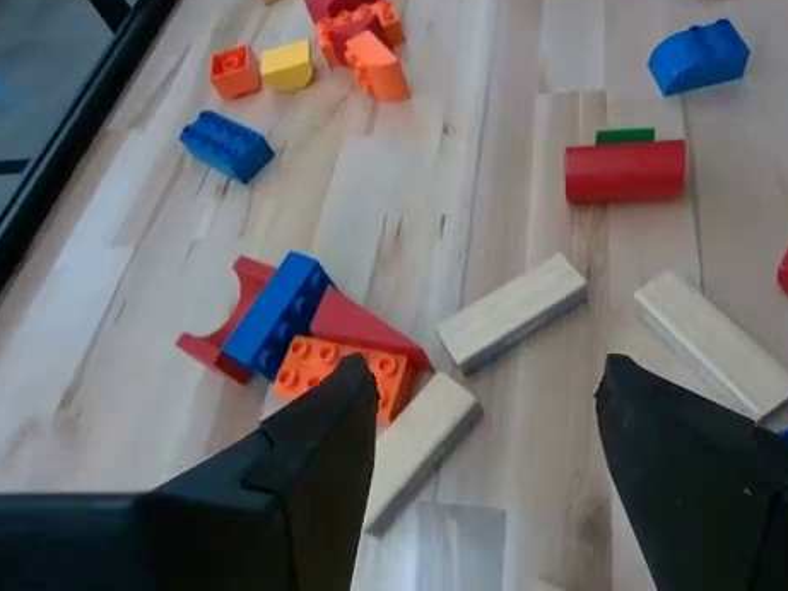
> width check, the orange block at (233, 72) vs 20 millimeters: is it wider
Yes
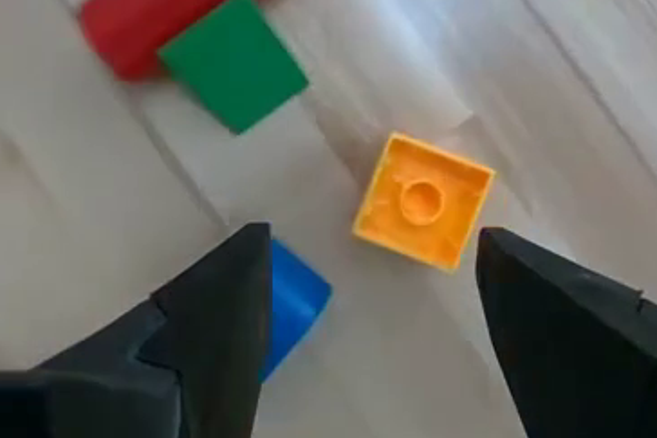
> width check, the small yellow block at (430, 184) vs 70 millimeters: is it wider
No
